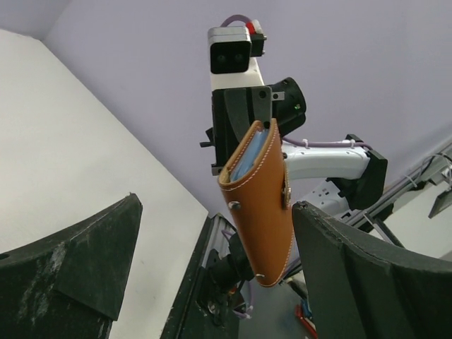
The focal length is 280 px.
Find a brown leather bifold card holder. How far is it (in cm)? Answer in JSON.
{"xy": [256, 194], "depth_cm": 16.2}
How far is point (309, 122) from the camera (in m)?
0.81
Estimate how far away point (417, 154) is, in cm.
80.8
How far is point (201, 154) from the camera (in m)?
0.87
